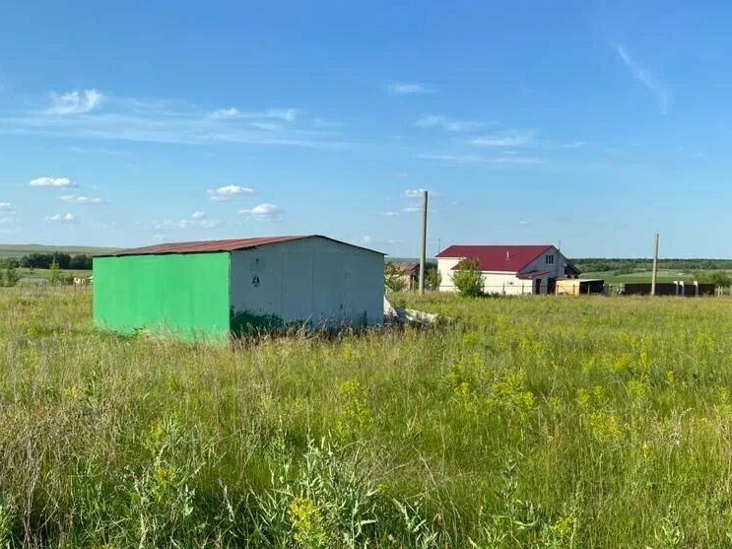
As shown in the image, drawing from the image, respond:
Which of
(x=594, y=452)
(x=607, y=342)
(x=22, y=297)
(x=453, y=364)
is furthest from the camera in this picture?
(x=22, y=297)

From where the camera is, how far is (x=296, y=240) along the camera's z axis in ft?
45.9

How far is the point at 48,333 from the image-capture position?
1427cm

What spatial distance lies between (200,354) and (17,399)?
4458mm

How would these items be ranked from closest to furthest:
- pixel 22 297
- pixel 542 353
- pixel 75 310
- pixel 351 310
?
pixel 542 353, pixel 351 310, pixel 75 310, pixel 22 297

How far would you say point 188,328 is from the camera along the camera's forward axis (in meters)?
13.8

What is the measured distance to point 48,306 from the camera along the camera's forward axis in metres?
22.2

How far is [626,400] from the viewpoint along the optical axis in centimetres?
706

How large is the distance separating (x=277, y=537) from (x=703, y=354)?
1002cm

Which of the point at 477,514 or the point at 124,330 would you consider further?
the point at 124,330

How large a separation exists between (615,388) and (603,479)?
12.5 feet

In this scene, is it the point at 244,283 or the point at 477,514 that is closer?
the point at 477,514

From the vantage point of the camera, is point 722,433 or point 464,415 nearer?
point 722,433

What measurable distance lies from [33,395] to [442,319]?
43.2 feet

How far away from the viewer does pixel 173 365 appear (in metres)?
8.56

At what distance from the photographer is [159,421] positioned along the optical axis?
536 cm

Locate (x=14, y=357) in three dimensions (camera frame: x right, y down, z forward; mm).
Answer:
(-4122, 976, 7197)

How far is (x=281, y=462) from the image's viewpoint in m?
4.36

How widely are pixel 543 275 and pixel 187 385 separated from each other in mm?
55162

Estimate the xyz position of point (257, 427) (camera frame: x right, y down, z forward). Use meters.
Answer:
(-0.96, 1.37, 5.44)

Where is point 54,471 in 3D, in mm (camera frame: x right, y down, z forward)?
(-1958, 1243, 3855)

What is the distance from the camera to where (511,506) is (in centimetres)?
333

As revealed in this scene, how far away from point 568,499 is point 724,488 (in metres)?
1.06
